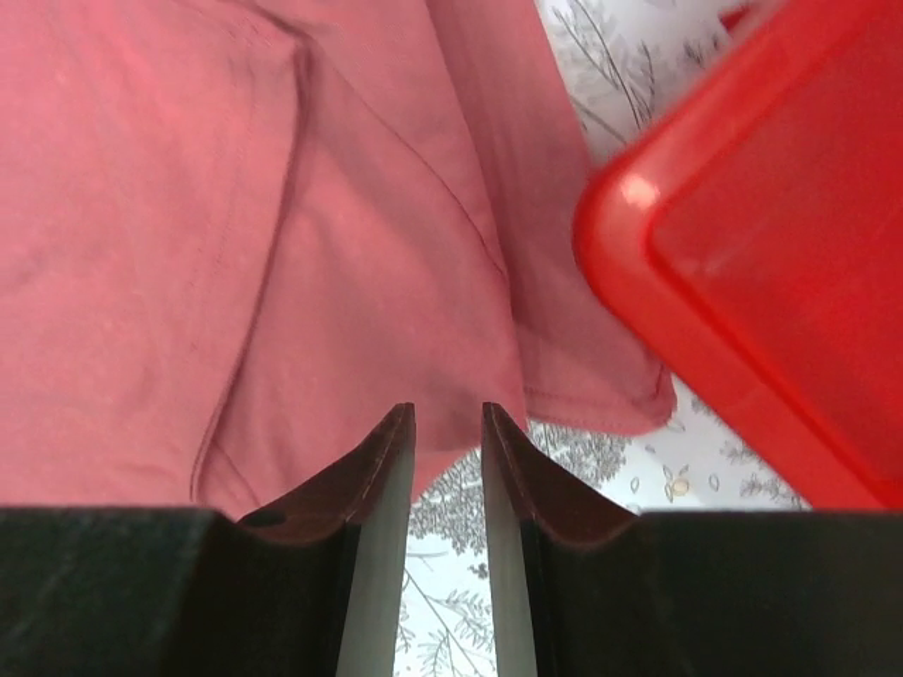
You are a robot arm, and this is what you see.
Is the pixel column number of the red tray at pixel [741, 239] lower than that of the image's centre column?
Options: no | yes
no
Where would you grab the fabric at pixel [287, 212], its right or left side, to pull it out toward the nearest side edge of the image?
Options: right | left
left
